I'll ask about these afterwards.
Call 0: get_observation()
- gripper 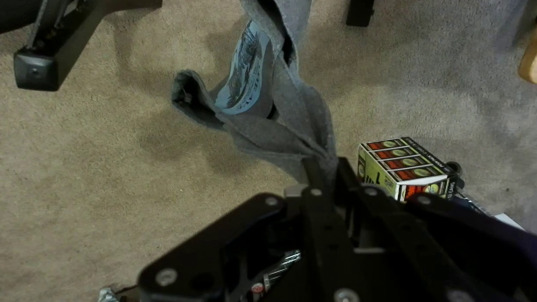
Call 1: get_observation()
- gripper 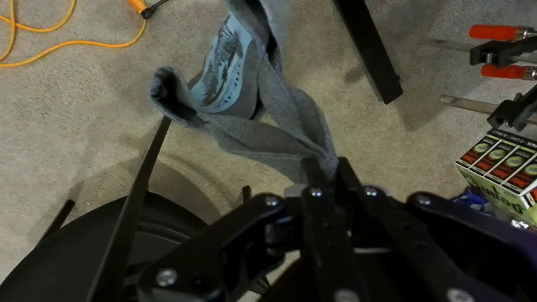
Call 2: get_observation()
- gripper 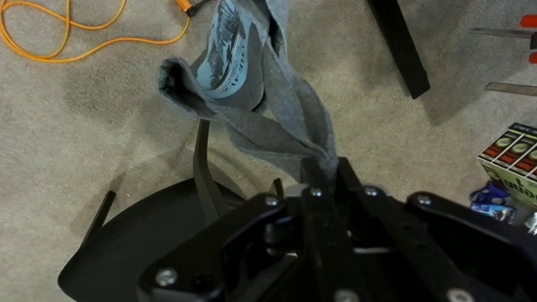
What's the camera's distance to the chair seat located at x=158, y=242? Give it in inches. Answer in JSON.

{"value_in": 28.5}

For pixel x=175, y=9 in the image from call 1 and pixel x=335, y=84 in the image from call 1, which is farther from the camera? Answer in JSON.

{"value": "pixel x=335, y=84 in the image from call 1"}

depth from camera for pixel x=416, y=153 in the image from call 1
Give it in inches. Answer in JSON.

{"value_in": 53.6}

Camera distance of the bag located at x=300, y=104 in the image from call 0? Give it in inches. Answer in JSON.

{"value_in": 6.8}

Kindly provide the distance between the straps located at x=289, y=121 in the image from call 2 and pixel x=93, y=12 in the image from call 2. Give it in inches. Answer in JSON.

{"value_in": 40.8}

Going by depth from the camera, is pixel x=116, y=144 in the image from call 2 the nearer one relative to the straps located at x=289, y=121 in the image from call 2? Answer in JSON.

{"value": false}

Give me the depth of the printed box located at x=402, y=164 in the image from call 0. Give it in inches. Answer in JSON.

{"value_in": 47.0}

